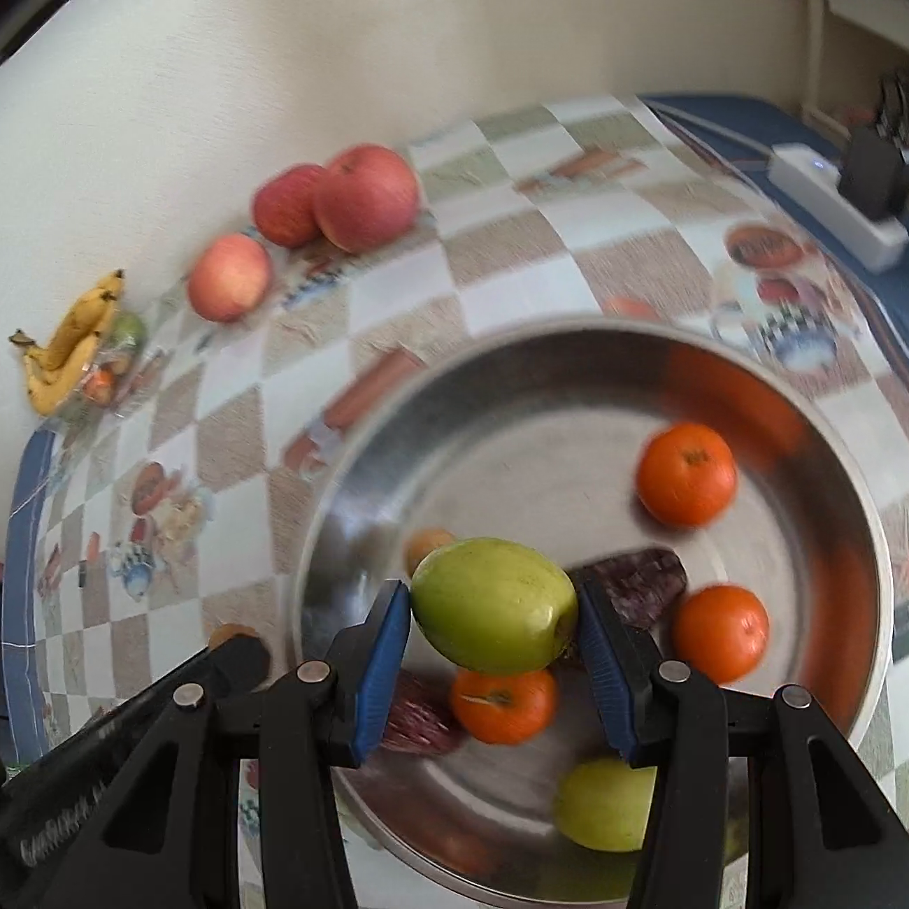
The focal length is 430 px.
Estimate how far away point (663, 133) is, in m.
0.249
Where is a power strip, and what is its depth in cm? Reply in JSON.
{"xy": [795, 175], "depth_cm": 18.7}
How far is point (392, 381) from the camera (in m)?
0.212
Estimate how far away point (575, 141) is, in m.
0.265
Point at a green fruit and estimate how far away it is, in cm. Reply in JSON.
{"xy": [491, 604], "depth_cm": 10.5}
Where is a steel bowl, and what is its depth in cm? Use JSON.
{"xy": [519, 440], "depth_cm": 18.7}
